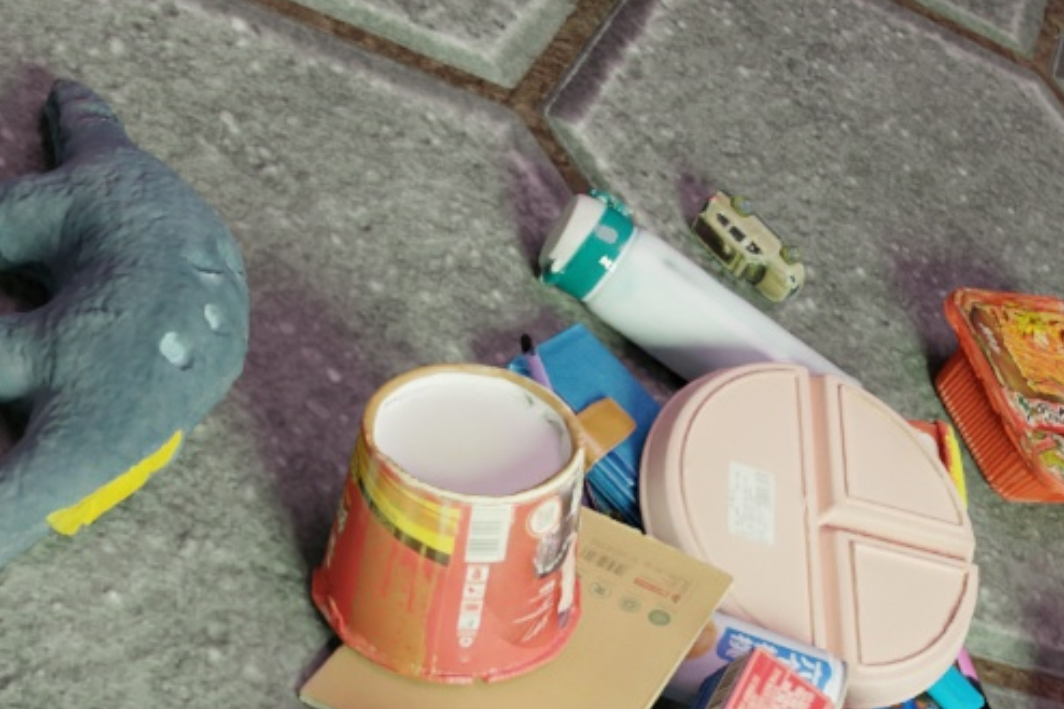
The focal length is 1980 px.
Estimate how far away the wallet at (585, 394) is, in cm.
118.6
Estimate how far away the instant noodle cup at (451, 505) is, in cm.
97.8
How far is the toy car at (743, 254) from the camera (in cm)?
139.6
